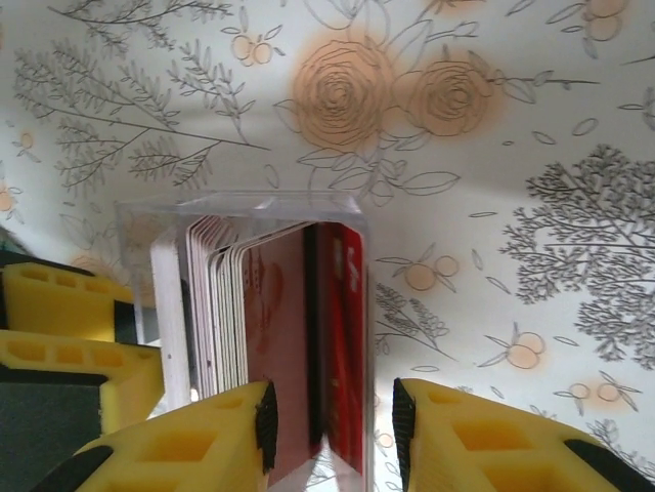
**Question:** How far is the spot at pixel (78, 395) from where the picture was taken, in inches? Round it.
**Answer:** 5 in.

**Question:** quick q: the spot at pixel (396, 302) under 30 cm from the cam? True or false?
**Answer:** True.

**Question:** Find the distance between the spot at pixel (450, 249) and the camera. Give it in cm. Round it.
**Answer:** 15 cm.

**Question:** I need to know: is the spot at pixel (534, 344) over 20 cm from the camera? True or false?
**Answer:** False.

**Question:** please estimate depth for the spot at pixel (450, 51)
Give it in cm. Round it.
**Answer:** 14 cm.

